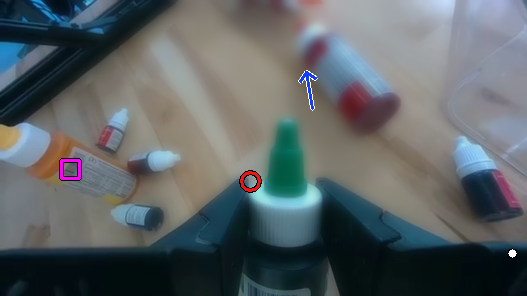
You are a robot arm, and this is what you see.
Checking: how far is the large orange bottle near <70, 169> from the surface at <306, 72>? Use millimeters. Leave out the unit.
199
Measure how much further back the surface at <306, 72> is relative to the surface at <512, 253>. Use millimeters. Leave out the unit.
200
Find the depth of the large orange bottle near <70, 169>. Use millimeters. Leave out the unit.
189
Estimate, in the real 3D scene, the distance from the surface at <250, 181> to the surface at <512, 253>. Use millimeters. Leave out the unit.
176
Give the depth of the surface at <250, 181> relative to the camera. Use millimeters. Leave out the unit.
205
